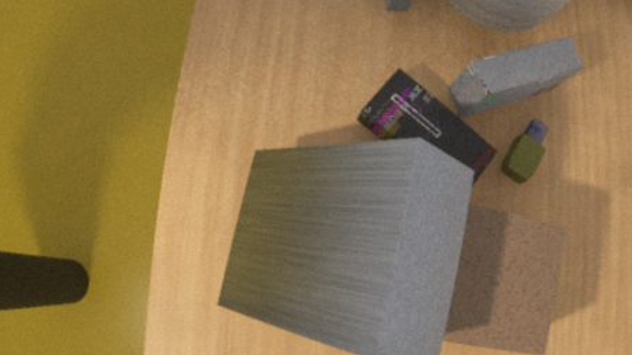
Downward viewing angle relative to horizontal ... 78 degrees
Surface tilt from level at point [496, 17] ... 85 degrees
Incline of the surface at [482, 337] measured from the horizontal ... 0 degrees
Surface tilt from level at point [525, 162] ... 2 degrees
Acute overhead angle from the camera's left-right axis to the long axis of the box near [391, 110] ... 40 degrees
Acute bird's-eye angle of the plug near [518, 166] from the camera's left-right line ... 57 degrees
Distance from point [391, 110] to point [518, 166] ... 3 in
